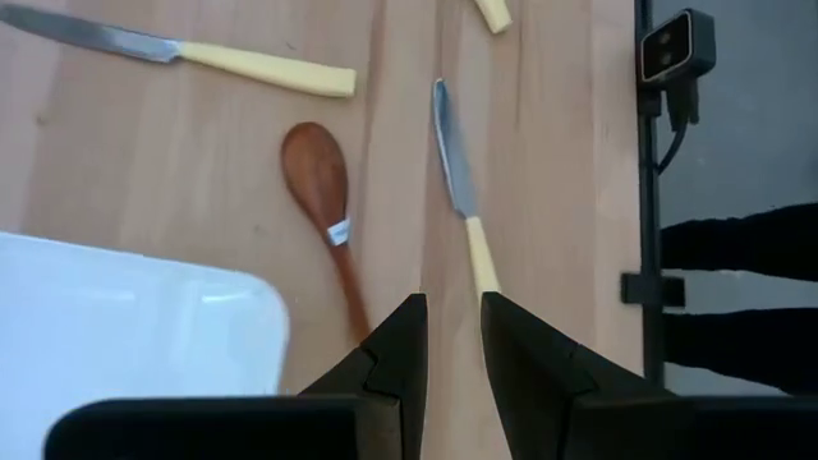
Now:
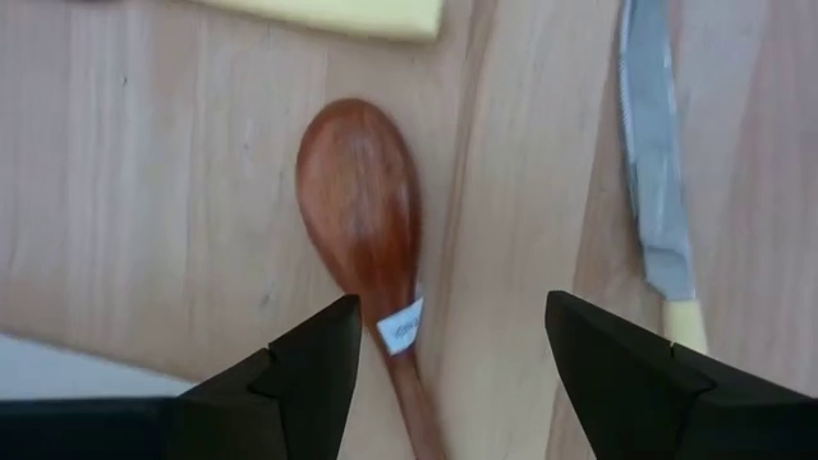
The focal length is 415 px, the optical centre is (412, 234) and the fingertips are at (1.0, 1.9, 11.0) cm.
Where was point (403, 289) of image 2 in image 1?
[340, 210]
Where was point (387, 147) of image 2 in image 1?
[330, 144]
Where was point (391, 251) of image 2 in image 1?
[334, 192]
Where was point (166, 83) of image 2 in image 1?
[203, 110]
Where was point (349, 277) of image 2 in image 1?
[311, 207]
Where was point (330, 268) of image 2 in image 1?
[299, 203]
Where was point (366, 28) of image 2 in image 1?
[317, 90]
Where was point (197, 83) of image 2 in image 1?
[221, 111]
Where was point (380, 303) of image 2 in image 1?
[328, 219]
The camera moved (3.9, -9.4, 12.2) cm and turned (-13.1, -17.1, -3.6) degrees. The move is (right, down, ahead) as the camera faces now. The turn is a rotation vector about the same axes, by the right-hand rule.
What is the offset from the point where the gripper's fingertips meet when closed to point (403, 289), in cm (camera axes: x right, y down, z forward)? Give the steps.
Match in image 1: (340, 210)
Lens distortion: small
Corrected for the turn = (340, 210) rotated by (13.1, 17.1, 3.6) degrees = (470, 111)
Parallax in y = 111 − 289 = -178 px
Pixels from centre = 111 − 234 = -123 px
Depth = (focal length × move down − pixels from centre × move ahead) / parallax = (415 × (-9.4) − (-123) × 12.2) / (-178) = (-3901 − (-1500.6)) / (-178) = -2400.4 / (-178) = 13.5 cm
Right of the camera = (x − centre x) × depth / focal length = (403 − 412) × 13.5 / 415 = -0.3 cm
Down from the camera = (y − centre y) × depth / focal length = (289 − 234) × 13.5 / 415 = 1.8 cm
From the fingertips = (right, down, depth) − fingertips = (-0.3, 1.8, 13.5) − (1.0, 1.9, 11.0) = (-1.3, -0.1, 2.5) cm
Is that point where the fingertips would close? no
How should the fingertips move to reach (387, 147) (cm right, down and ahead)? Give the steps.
Match in image 1: (330, 144)
Lens distortion: small
Corrected for the turn = (330, 144) rotated by (13.1, 17.1, 3.6) degrees = (463, 37)
Parallax in y = 37 − 147 = -110 px
Pixels from centre = 37 − 234 = -197 px
Depth = (focal length × move down − pixels from centre × move ahead) / parallax = (415 × (-9.4) − (-197) × 12.2) / (-110) = (-3901 − (-2403.4)) / (-110) = -1497.6 / (-110) = 13.6 cm
Right of the camera = (x − centre x) × depth / focal length = (387 − 412) × 13.6 / 415 = -0.8 cm
Down from the camera = (y − centre y) × depth / focal length = (147 − 234) × 13.6 / 415 = -2.9 cm
From the fingertips = (right, down, depth) − fingertips = (-0.8, -2.9, 13.6) − (1.0, 1.9, 11.0) = (-1.8, -4.8, 2.6) cm
Is that point where the fingertips would close? no
